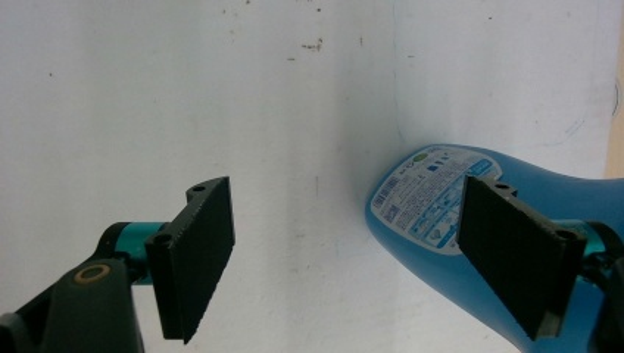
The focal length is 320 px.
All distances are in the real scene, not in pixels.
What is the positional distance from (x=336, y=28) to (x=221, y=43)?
7.8cm

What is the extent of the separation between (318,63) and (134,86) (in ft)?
0.395

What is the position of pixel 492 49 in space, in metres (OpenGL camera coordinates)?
(0.139, 0.098, -0.245)

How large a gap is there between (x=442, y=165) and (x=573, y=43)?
176 mm

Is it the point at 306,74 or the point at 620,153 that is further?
the point at 620,153

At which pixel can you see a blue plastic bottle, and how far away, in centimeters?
(442, 219), 16.4 centimeters

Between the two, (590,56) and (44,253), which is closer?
(44,253)

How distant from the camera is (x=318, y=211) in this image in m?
0.240

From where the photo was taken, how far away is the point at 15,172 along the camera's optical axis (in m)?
0.196

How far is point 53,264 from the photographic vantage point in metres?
0.209

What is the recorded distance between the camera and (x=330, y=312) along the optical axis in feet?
0.840

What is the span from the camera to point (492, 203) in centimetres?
8.5

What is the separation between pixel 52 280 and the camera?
21.1cm

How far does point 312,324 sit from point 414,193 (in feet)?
0.452

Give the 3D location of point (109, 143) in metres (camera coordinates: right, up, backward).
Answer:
(-0.129, 0.021, -0.204)

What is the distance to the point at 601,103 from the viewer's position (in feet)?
0.897

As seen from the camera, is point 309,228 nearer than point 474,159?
No

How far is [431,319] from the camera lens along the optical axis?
0.909ft
